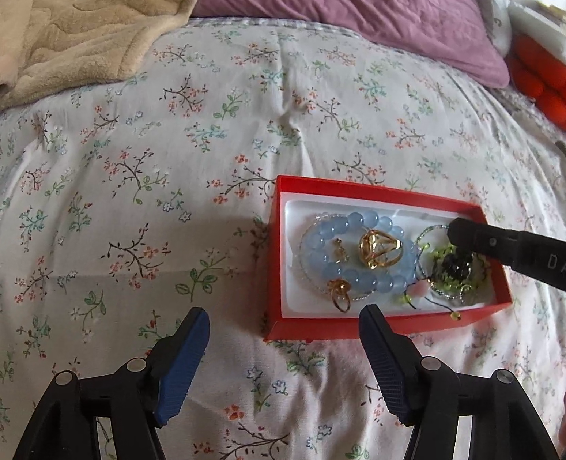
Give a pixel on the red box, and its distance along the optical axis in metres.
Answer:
(316, 327), 0.133 metres

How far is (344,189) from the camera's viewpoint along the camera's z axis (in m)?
0.177

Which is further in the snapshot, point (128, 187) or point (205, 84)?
point (205, 84)

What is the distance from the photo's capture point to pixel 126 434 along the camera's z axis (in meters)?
0.043

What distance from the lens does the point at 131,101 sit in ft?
0.850

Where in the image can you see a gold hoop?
[341, 299]

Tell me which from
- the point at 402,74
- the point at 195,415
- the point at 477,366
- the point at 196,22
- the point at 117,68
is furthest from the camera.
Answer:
the point at 196,22

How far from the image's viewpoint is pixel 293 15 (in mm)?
398

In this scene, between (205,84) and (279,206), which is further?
(205,84)

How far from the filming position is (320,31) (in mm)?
354

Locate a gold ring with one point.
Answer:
(379, 249)

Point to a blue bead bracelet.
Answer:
(344,273)

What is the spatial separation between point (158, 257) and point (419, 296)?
182 mm

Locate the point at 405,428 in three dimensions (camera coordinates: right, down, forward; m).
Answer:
(0.089, 0.143, 0.138)

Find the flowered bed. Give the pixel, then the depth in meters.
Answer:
(249, 143), 0.244 meters

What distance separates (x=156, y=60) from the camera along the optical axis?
27.6 centimetres

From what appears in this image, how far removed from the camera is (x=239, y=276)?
0.589 feet

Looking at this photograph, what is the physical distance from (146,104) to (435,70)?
1.563 feet

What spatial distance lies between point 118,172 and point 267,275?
0.170 meters

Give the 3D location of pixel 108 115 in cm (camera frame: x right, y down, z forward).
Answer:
(-21.6, -14.3, 25.7)

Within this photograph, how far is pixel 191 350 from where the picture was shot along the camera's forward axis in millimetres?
87
